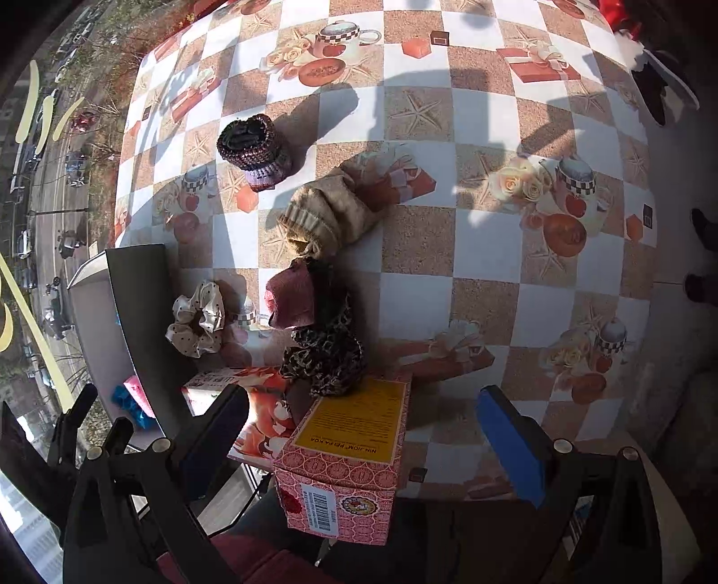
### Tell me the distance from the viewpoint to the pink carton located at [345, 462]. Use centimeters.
15.3 cm

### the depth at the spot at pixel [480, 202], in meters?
0.222 m

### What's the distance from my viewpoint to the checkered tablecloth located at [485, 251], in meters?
0.231 m

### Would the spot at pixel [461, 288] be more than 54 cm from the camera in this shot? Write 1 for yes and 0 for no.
0

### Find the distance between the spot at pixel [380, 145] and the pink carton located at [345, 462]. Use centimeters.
26.0 cm

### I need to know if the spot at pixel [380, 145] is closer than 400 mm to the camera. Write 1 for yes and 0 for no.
1

